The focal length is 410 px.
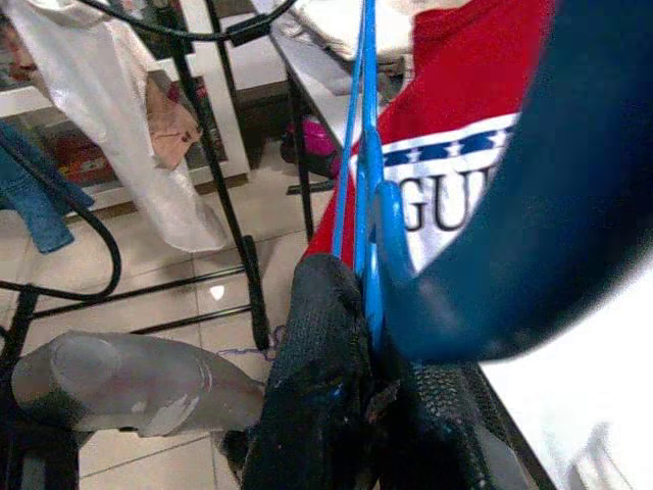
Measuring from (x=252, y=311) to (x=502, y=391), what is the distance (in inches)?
37.92

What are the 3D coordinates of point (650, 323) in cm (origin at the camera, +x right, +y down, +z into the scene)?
(20.5, 5.0, 26.0)

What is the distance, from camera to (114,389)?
418mm

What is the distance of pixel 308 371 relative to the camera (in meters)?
0.06

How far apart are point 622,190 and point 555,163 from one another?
1.0cm

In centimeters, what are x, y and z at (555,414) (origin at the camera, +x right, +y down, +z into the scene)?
(12.6, 9.4, 22.6)

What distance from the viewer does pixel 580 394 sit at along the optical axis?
23.3cm

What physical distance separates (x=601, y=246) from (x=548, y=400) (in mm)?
206

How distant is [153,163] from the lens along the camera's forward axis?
81.4 centimetres

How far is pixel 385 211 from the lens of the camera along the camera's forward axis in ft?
0.26

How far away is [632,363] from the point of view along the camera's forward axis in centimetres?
24.3

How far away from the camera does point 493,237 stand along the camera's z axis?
0.07 meters

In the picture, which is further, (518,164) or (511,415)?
(511,415)

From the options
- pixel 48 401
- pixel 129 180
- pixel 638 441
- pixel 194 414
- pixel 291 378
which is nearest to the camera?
pixel 291 378

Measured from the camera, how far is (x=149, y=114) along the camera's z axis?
733 millimetres

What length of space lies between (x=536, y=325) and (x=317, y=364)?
3.8cm

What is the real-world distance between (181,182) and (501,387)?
794 mm

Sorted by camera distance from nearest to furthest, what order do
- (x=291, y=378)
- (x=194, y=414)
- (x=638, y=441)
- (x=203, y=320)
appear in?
1. (x=291, y=378)
2. (x=638, y=441)
3. (x=194, y=414)
4. (x=203, y=320)

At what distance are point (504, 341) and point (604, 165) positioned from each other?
0.03 meters

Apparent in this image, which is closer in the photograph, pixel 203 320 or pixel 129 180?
pixel 129 180

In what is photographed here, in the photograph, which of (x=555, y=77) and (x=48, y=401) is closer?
(x=555, y=77)

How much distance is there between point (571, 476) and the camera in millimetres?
207

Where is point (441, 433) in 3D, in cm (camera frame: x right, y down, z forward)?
(1.8, 2.9, 6.3)
